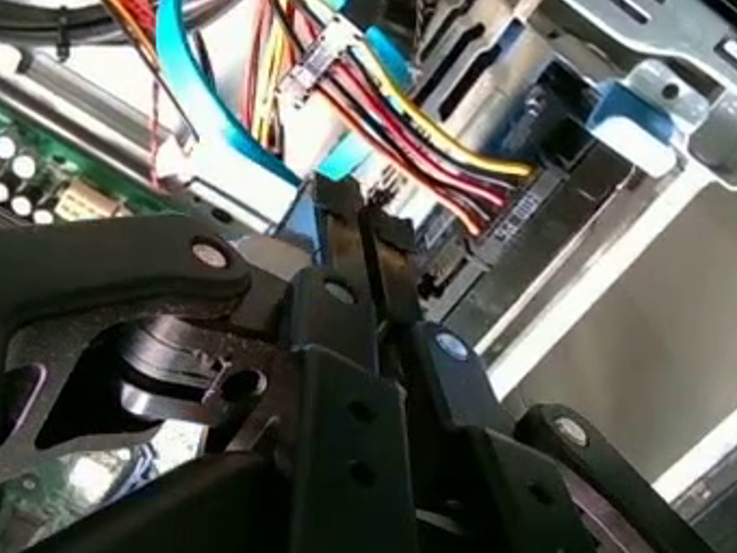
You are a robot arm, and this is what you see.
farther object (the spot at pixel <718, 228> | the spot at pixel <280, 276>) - The spot at pixel <718, 228>.
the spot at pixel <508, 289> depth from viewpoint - 19 cm.
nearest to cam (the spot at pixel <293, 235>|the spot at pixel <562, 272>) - The spot at pixel <293, 235>.
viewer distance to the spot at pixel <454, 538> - 9 cm.
